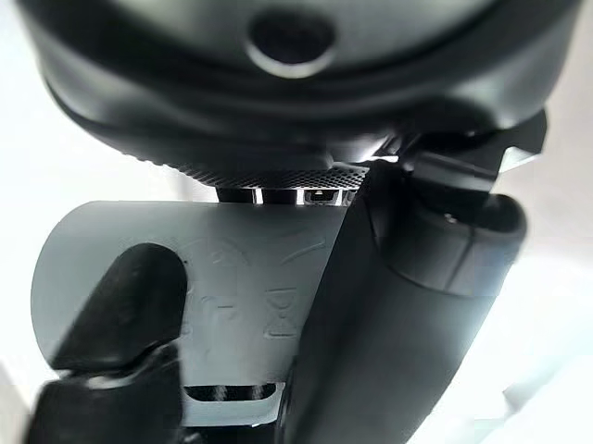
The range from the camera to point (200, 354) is 3.3 in.
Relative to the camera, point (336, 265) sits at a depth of 2.9 in.
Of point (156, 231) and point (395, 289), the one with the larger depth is point (156, 231).
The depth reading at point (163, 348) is 2.9 in.
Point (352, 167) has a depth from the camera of 3.3 in.
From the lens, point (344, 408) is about 2.9 in away.
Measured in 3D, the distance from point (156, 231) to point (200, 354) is 1.5 in.
